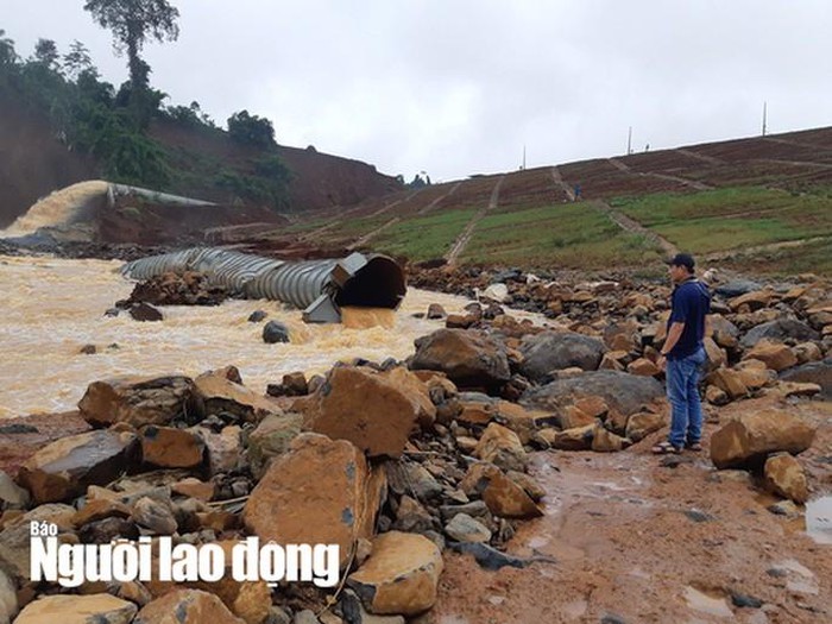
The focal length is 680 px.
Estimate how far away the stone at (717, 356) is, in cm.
765.2
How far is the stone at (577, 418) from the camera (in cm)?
631.2
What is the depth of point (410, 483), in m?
4.301
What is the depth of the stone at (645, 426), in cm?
616.0
